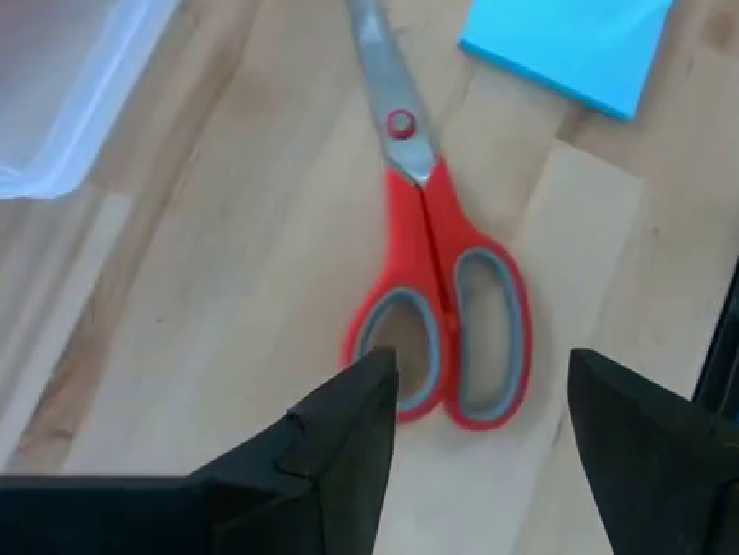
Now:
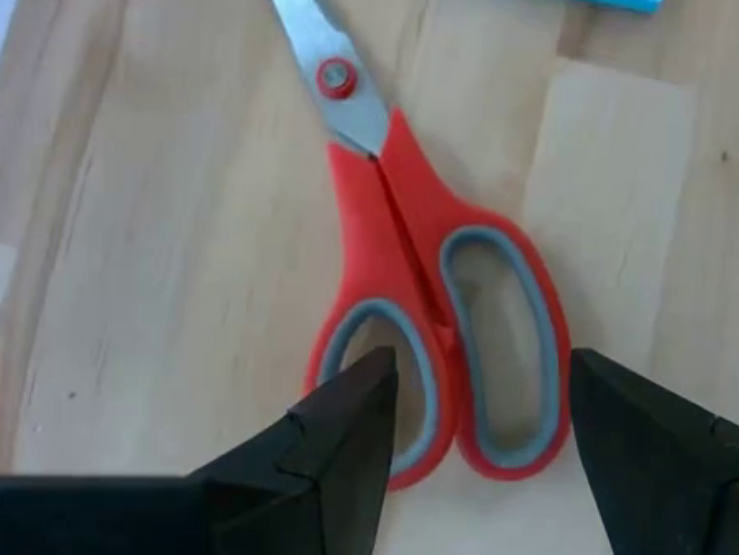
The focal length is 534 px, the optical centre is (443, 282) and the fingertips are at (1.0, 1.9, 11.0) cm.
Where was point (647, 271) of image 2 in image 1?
[591, 301]
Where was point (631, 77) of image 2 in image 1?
[604, 163]
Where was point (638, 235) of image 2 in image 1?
[589, 274]
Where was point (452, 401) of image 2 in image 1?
[447, 368]
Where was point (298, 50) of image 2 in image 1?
[375, 98]
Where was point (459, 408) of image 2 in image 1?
[450, 375]
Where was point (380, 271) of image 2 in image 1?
[411, 268]
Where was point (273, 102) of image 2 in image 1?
[349, 130]
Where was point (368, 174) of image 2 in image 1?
[413, 197]
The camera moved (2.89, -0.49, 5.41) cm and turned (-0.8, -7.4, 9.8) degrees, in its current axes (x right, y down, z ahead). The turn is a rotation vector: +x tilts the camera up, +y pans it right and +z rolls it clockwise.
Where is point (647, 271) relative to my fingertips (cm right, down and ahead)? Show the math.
Match in image 1: (591, 301)
Lens distortion: small, but the point shifts too little to triangulate reliably
Estimated depth ≈ 15.1 cm
Right of the camera = (x - centre x) · depth / focal length = (647 - 443) · 15.1 / 534 = 5.8 cm
Down from the camera = (y - centre y) · depth / focal length = (271 - 282) · 15.1 / 534 = -0.3 cm
From the fingertips = (right, down, depth) - fingertips = (5.8, -0.3, 15.1) - (1.0, 1.9, 11.0) = (4.8, -2.2, 4.1) cm
Would the fingertips close on that exact spot? no
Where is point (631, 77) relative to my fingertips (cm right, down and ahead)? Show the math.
Match in image 1: (604, 163)
Lens distortion: small
With the camera's turn undone = (604, 163) rotated by (0.8, 7.4, -9.8) degrees = (658, 116)
Parallax in y = 116 - 77 = 39 px
Pixels from centre = 116 - 282 = -166 px
Depth = (focal length · move down - pixels from centre · move ahead) / parallax = (534 · (-0.49) - (-166) · 5.41) / 39 = (-261.66 - (-898.06)) / 39 = 636.4 / 39 = 16.3 cm
Right of the camera = (x - centre x) · depth / focal length = (631 - 443) · 16.3 / 534 = 5.7 cm
Down from the camera = (y - centre y) · depth / focal length = (77 - 282) · 16.3 / 534 = -6.3 cm
From the fingertips = (right, down, depth) - fingertips = (5.7, -6.3, 16.3) - (1.0, 1.9, 11.0) = (4.7, -8.2, 5.3) cm
Would the fingertips close on that exact spot? no
